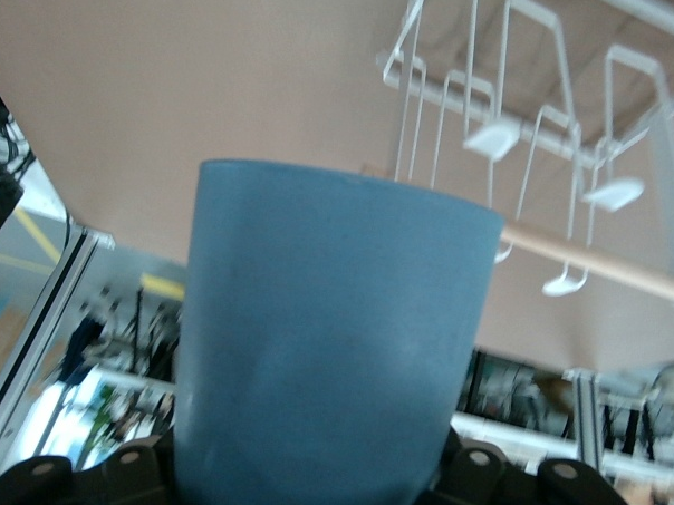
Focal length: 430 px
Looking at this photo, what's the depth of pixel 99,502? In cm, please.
9.7 cm
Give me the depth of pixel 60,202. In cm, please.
78.1 cm
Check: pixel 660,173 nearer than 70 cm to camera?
Yep
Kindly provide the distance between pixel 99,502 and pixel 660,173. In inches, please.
16.1 in
